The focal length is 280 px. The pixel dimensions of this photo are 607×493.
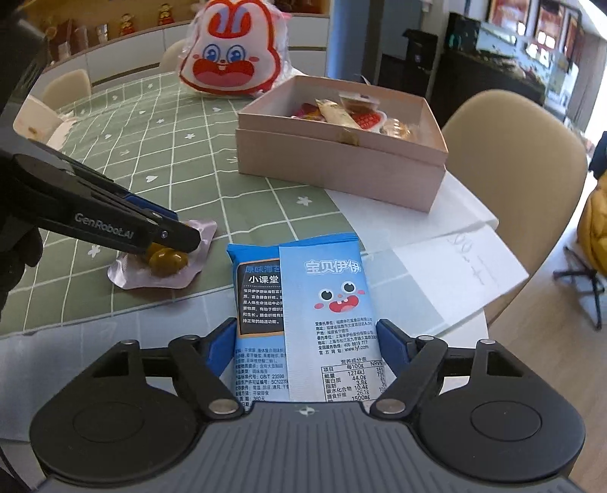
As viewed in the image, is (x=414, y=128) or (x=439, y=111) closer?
(x=414, y=128)

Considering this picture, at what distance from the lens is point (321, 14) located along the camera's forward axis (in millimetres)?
1050

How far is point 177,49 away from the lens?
765 millimetres

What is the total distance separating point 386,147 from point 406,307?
5.25 inches

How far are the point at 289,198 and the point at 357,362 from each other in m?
0.169

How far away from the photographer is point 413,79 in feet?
5.868

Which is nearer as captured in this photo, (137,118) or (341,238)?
(341,238)

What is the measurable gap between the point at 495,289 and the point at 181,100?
587 mm

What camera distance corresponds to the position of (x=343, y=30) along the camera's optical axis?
2460 mm

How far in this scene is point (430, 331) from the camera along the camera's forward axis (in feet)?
0.566

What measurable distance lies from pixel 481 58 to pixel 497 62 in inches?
4.79

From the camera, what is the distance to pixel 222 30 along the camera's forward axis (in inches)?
14.20

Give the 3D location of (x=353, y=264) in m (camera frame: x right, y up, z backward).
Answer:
(0.026, -0.004, -0.155)

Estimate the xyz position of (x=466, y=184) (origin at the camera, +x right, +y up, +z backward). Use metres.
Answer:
(0.362, 0.165, -0.556)

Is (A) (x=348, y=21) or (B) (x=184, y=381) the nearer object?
(B) (x=184, y=381)

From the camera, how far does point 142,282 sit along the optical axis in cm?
17.8

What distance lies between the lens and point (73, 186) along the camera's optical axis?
8.8cm

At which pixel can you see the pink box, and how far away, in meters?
(342,167), 0.246 meters

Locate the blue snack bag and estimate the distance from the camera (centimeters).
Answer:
[304,330], 13.0 centimeters
